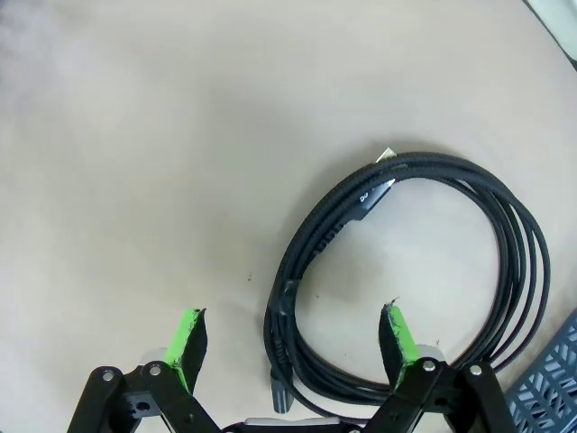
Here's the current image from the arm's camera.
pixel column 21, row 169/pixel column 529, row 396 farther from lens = pixel column 529, row 396
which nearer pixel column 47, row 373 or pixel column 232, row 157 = pixel column 232, row 157
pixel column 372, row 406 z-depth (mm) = 199
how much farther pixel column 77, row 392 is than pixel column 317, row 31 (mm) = 56
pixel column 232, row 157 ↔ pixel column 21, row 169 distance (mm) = 127
